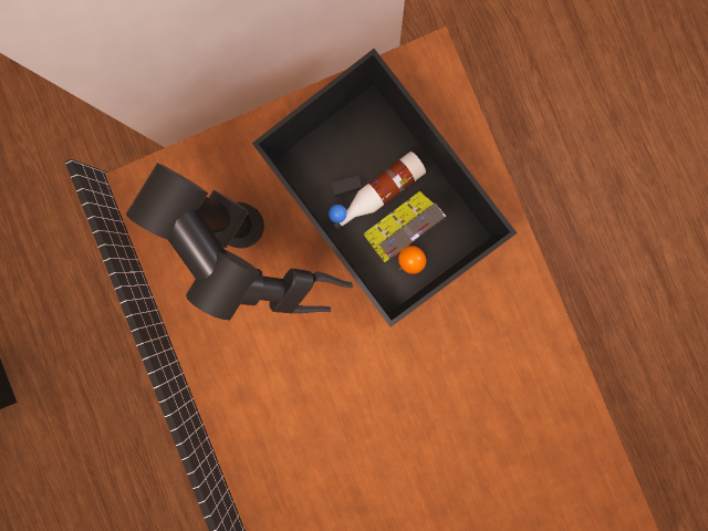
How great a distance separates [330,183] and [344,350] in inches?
19.79

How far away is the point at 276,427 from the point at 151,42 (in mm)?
1215

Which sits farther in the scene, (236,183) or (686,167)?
(686,167)

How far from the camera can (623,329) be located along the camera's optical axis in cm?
177.5

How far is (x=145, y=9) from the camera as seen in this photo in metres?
1.09

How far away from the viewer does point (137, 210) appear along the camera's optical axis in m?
0.73

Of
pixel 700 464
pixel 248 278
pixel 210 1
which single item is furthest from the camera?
pixel 700 464

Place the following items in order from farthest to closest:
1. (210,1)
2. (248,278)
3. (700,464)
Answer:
(700,464) → (210,1) → (248,278)

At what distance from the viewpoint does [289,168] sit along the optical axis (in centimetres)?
122.0

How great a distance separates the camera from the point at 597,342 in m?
1.78

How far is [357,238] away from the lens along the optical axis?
1208 millimetres

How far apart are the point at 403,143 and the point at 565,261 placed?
1.04 m

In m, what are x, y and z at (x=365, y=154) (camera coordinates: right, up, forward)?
(0.035, 0.332, 1.209)

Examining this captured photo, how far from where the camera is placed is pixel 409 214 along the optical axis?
111.4cm

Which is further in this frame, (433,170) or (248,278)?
(433,170)

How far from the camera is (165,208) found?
734 millimetres

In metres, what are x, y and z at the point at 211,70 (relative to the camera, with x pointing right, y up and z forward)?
(-0.510, 0.701, 1.451)

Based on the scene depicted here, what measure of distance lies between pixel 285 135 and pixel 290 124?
0.160 feet

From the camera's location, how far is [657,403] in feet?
5.79

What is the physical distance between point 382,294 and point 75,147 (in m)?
1.69

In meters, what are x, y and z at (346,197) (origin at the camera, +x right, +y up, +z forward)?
(-0.022, 0.204, 1.211)

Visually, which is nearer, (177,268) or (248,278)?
(248,278)

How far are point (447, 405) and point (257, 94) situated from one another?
1.44m
